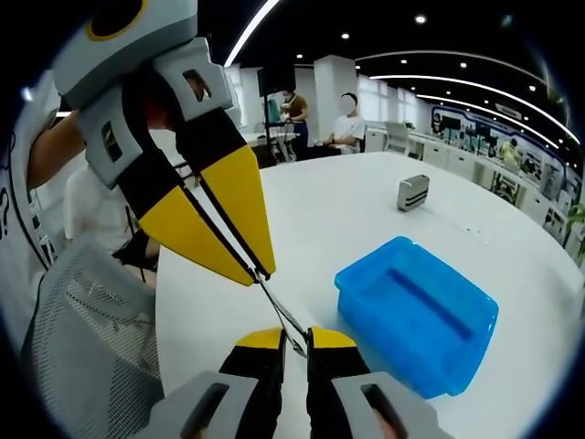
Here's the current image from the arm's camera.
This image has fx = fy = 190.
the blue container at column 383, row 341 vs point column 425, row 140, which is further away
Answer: Point column 425, row 140 is deeper.
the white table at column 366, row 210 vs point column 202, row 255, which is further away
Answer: The white table at column 366, row 210 is deeper.
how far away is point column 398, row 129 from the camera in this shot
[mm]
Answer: I'd estimate 2025 millimeters.
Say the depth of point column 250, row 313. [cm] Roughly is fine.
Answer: It's roughly 21 centimeters from the lens.
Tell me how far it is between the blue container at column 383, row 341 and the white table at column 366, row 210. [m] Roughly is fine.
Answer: Roughly 0.30 meters.
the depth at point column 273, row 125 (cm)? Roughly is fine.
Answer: I'd say 156 centimeters.
